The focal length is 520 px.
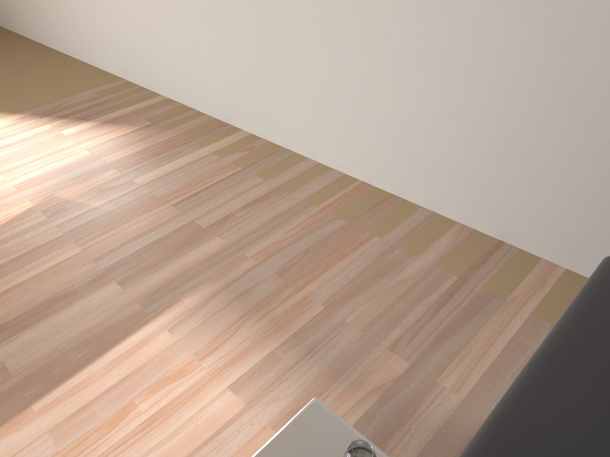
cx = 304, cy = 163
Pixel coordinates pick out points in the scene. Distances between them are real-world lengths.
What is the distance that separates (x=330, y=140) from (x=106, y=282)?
1151mm

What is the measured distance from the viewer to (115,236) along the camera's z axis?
2.17 meters

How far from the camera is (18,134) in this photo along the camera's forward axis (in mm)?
3101

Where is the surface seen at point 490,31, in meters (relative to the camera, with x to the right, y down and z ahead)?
(0.60, -0.43, 1.70)

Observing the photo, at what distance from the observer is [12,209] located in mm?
2392

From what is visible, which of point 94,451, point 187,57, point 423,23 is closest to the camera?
point 94,451

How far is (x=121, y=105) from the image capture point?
3400mm

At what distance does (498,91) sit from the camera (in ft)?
5.78

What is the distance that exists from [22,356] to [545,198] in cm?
179

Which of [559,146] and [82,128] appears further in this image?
[82,128]

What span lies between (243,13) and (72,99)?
163cm

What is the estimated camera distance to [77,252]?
209 centimetres

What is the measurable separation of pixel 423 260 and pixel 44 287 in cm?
139

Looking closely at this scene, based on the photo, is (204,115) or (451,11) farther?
(204,115)

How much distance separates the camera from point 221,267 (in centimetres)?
196

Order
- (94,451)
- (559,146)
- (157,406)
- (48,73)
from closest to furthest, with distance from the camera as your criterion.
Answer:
(94,451)
(157,406)
(559,146)
(48,73)

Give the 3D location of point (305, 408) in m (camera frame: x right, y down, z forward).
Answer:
(0.00, 0.43, 0.91)

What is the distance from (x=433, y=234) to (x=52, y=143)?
2.17 meters

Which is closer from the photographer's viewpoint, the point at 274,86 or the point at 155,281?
the point at 155,281

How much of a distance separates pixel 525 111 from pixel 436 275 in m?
0.64

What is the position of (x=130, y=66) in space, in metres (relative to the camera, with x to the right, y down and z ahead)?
(-1.22, -0.68, 3.69)

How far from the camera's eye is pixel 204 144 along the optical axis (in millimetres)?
2843

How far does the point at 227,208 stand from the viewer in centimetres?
230
